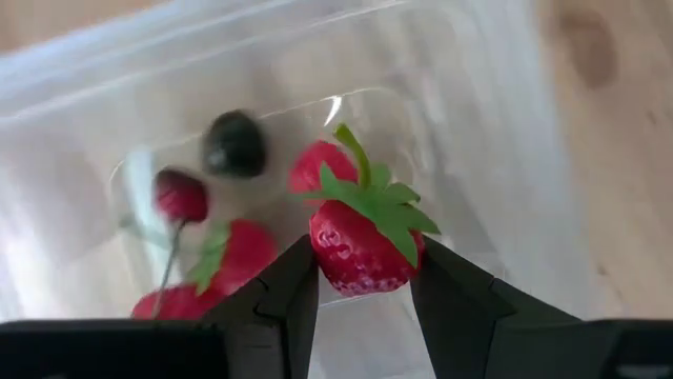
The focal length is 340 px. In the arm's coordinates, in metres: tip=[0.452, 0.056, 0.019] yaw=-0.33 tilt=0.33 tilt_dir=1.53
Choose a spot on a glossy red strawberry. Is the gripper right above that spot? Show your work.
Glossy red strawberry: pixel (363, 244)
Going straight down, the gripper lands at: (370, 252)
Gap right in the image ≈ -0.001 m
Gap up in the image ≈ 0.007 m
Image right, in the arm's axes = (cos(yaw), sin(yaw)) = (cos(-0.33), sin(-0.33)) = (0.946, -0.324)
Image up, in the arm's axes = (-sin(yaw), cos(yaw)) = (0.324, 0.946)
Move = gap right × image right + gap up × image up = -0.001 × (0.946, -0.324) + 0.007 × (0.324, 0.946) = (0.001, 0.007) m
Target = tip + move = (0.452, 0.056) + (0.001, 0.007) = (0.453, 0.063) m
Distance to move = √(0.001² + 0.007²) = 0.007 m
Lined up (within 0.02 m)? 0.007 < 0.02, so yes
